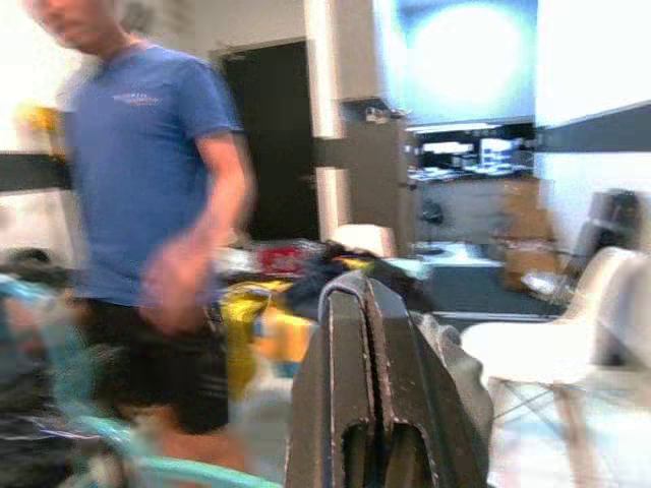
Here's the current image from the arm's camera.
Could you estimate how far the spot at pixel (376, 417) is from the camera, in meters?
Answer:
0.069 meters
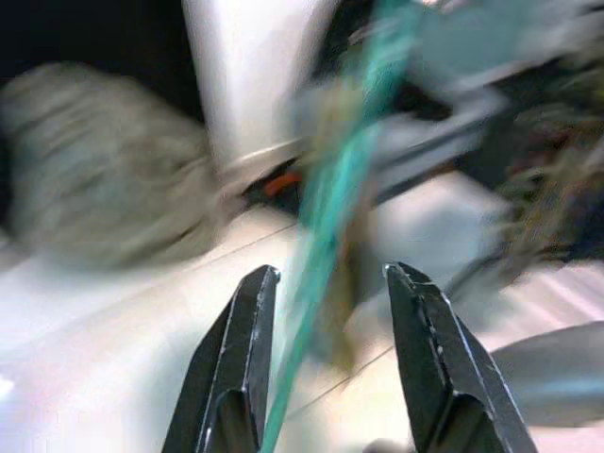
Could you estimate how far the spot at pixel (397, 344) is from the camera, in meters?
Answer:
0.099 meters
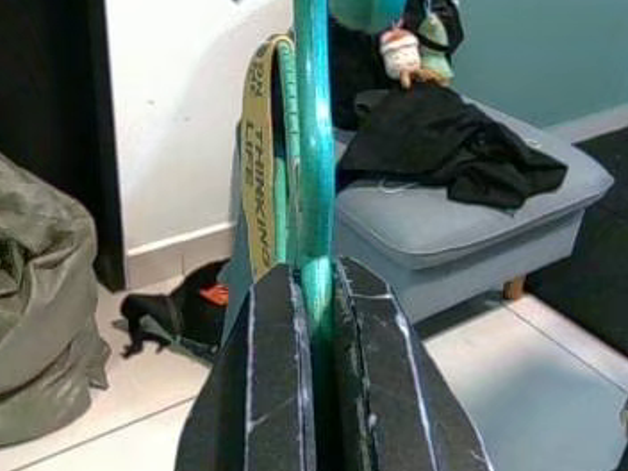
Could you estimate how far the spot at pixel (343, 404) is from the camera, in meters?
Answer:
0.080 meters
